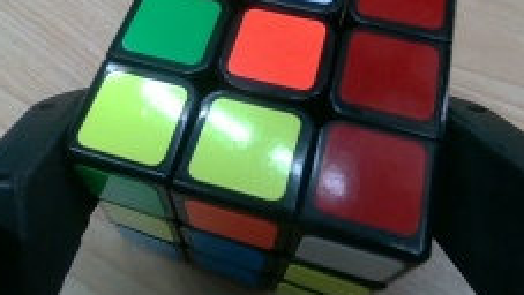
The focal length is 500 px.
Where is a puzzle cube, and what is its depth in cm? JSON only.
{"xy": [259, 127], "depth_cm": 7.1}
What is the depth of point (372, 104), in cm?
7.2
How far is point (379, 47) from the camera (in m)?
0.076
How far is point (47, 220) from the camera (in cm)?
7.1
